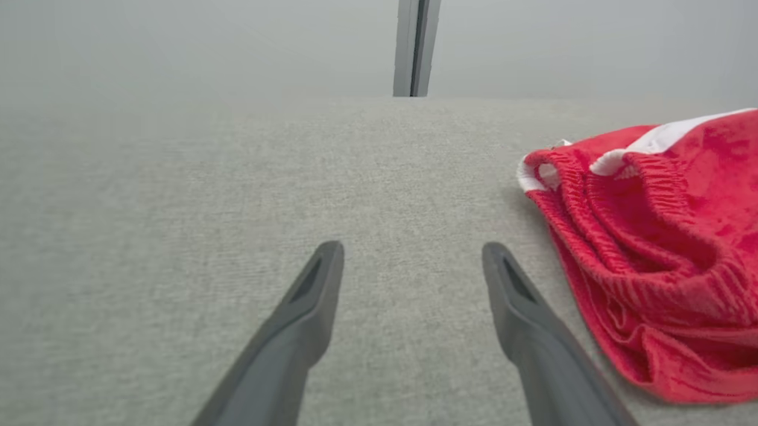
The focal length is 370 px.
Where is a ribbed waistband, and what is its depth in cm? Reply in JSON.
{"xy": [664, 216], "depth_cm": 15.4}
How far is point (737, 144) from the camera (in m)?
0.18
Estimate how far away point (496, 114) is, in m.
0.29
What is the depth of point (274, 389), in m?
0.06
